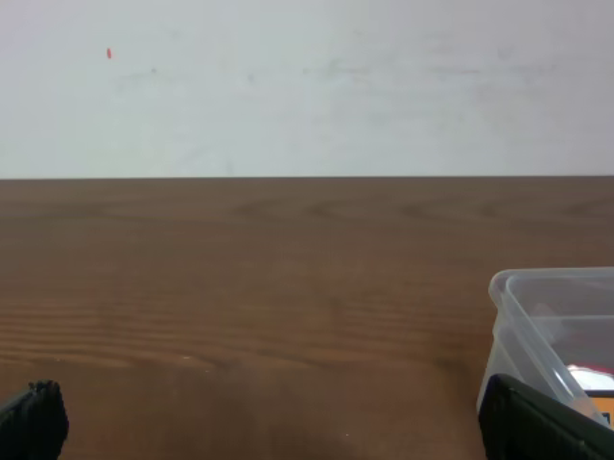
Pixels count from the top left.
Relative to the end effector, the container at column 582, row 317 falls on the right.
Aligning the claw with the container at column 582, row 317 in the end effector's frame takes 19.4 centimetres right and 8.3 centimetres down.
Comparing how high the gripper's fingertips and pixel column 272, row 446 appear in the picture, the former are higher.
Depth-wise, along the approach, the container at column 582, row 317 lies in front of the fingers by 14.7 centimetres.
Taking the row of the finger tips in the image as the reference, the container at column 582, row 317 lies above it.
